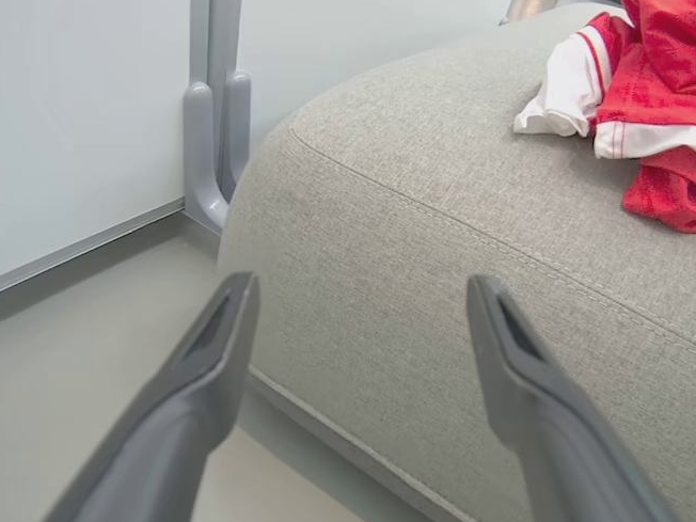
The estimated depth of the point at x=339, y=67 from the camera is 84.4 cm.
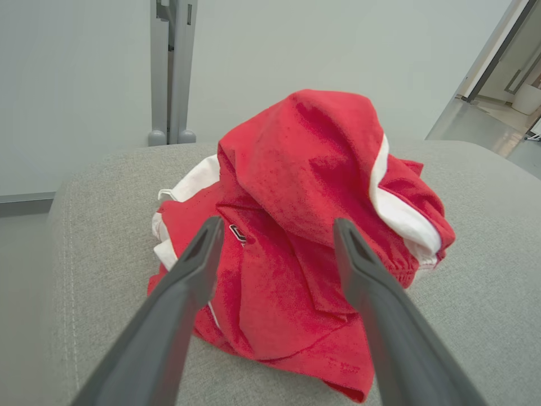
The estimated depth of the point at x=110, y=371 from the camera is 5.5 cm.
